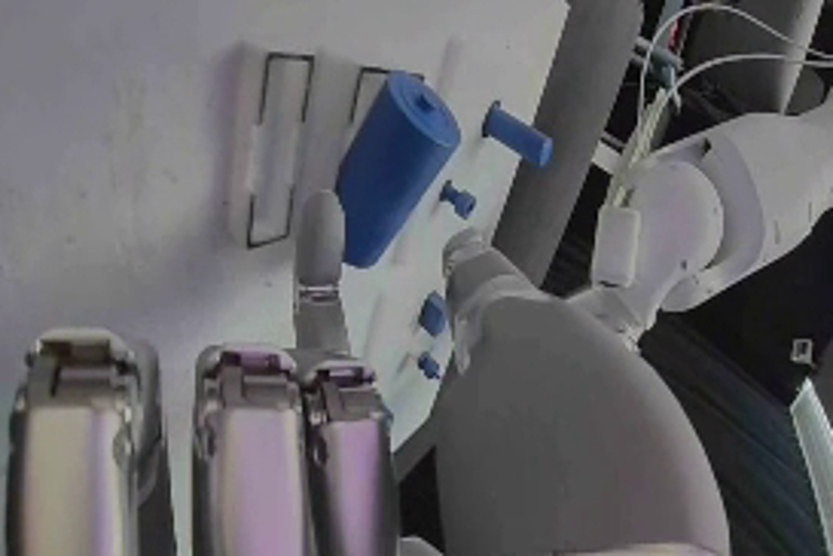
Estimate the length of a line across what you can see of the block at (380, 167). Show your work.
True size ≈ 3.0 cm
Opposite edges: (350, 151), (421, 191)
Size in pixels = √((421 − 350)² + (191 − 151)²) = 81 px
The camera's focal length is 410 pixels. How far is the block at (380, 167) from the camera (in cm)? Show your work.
Depth = focal length × true size / size in pixels = 410 × 3.0 / 81 = 15.2 cm
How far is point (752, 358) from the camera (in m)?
2.21
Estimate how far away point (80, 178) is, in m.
0.09
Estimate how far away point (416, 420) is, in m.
0.44
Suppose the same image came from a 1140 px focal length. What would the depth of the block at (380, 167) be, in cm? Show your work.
Depth = focal length × true size / size in pixels = 1140 × 3.0 / 81 = 42.2 cm
